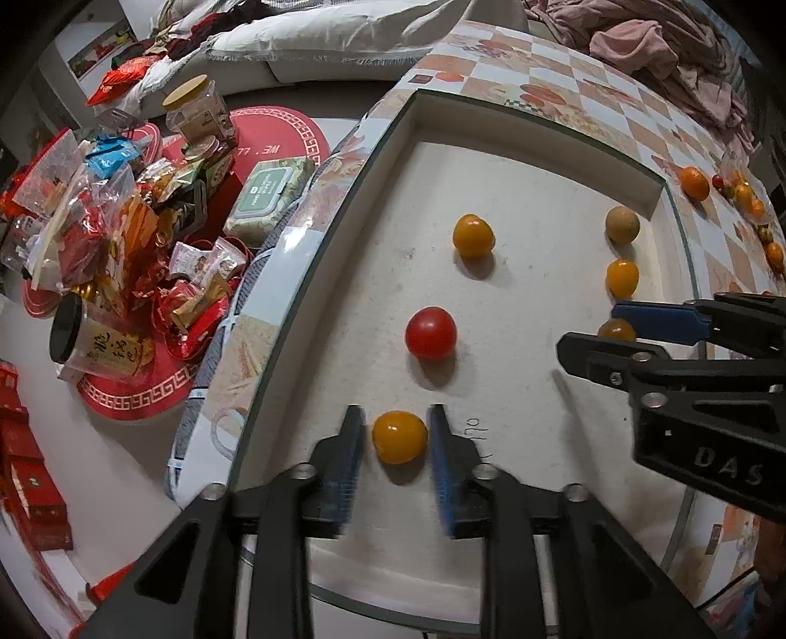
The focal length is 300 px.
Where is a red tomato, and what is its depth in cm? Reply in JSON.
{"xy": [431, 333], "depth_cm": 12.1}
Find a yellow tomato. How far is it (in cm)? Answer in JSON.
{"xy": [399, 437], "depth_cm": 11.1}
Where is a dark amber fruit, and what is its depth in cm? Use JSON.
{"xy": [616, 329], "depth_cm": 12.0}
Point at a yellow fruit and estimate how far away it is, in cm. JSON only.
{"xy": [621, 277], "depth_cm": 13.2}
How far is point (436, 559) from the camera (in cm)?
11.0
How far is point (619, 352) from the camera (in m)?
0.09
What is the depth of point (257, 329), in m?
0.15
